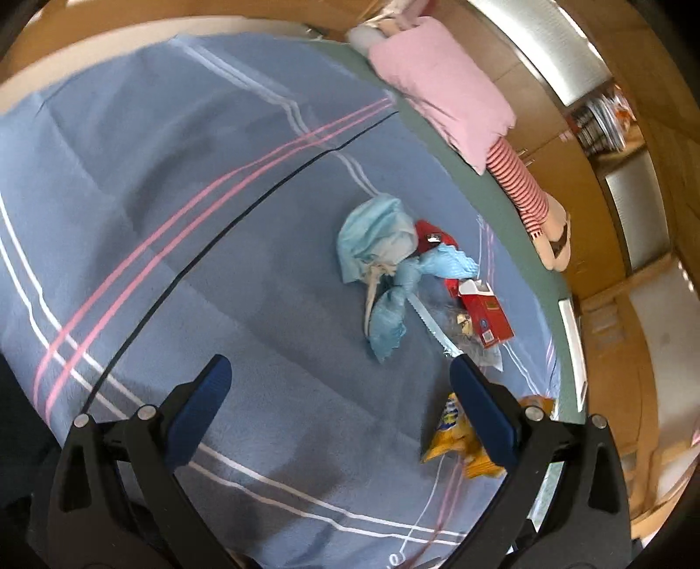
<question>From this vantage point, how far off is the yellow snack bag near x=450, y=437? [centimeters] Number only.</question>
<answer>18.9</answer>
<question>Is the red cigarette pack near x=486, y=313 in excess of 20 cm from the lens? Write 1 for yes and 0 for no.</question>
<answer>1</answer>
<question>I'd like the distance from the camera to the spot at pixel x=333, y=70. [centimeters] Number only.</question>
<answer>40.3</answer>
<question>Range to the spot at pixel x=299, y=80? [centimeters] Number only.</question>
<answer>32.1</answer>
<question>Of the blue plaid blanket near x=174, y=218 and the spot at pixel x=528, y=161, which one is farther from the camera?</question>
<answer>spot at pixel x=528, y=161</answer>
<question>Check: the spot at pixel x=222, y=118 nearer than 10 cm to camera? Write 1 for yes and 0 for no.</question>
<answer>0</answer>
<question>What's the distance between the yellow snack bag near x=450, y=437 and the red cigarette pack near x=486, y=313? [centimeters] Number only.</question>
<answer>15.3</answer>
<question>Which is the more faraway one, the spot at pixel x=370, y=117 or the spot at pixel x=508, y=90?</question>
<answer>spot at pixel x=508, y=90</answer>
